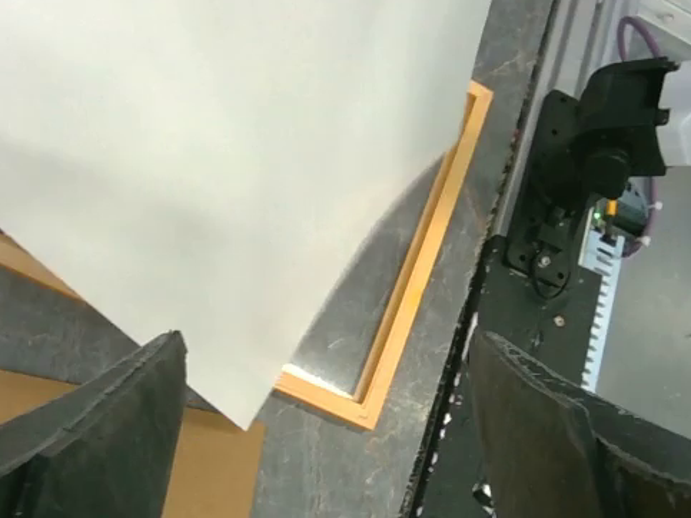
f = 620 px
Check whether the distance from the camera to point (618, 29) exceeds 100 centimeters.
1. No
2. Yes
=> 1
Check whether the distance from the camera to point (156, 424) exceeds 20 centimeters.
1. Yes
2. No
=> 2
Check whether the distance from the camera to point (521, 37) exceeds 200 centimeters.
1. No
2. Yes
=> 1
